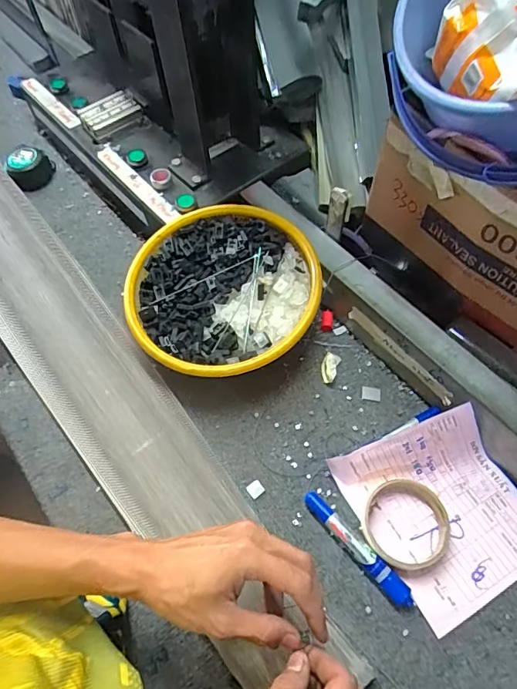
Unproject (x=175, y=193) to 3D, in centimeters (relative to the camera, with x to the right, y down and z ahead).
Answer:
(-11.4, -20.9, 62.5)

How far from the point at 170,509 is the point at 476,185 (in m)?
0.436

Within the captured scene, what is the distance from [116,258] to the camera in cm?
66.4

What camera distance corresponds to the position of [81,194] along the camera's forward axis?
73.5cm

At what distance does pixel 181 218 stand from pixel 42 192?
30.4 centimetres

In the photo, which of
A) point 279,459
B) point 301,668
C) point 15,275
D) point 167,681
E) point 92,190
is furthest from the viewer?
point 92,190

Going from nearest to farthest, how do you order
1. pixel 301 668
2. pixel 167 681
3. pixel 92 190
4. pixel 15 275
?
1. pixel 301 668
2. pixel 167 681
3. pixel 15 275
4. pixel 92 190

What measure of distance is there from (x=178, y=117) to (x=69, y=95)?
20.6 centimetres

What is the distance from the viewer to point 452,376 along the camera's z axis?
48.2cm

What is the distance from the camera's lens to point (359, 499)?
1.629 ft

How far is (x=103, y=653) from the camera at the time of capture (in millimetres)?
363

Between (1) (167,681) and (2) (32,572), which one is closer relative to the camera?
(2) (32,572)

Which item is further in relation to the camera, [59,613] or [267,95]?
[267,95]

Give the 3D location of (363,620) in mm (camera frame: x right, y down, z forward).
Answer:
(101, 267, 438)

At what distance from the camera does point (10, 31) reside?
88.8cm

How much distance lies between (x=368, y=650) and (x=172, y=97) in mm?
729

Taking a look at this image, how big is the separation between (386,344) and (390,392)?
0.063m

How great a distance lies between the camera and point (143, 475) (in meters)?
0.496

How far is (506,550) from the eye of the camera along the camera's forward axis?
1.509 ft

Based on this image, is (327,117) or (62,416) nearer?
(62,416)

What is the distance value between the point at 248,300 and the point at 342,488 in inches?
9.45

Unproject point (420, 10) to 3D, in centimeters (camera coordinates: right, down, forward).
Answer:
(14.7, -30.2, 40.9)

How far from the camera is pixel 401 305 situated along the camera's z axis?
521 millimetres
